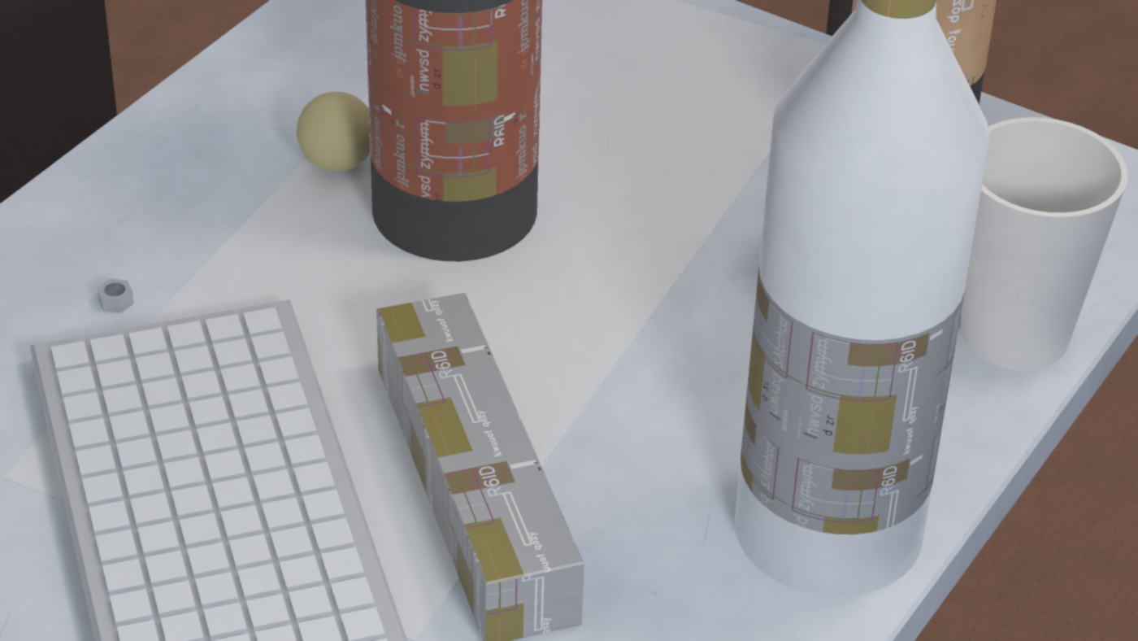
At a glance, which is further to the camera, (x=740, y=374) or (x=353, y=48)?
(x=353, y=48)

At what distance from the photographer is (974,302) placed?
128.3 centimetres

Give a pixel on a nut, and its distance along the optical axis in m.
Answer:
[115, 301], 1.307 m

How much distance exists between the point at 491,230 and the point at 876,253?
33.9cm

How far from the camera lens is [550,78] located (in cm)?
147.3

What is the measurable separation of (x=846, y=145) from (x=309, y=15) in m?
0.566

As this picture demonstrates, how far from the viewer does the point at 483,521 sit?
115.0 cm

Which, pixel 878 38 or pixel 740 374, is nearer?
pixel 878 38

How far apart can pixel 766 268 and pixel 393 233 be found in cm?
31.3

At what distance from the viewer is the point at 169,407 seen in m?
1.235

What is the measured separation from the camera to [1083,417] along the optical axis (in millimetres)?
2612

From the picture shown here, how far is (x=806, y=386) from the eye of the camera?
1.102 meters

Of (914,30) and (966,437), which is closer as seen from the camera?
(914,30)

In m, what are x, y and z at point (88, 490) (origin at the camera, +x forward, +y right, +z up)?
(1.191, -0.220, -0.078)

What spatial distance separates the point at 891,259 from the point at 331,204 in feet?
1.387

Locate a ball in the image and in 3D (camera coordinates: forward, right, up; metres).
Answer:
(334, 131), at (1.374, -0.124, 0.100)

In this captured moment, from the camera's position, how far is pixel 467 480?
116.9 cm

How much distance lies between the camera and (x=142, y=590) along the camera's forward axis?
114.6cm

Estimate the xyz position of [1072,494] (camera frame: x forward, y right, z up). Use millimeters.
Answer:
(2528, 490, -170)
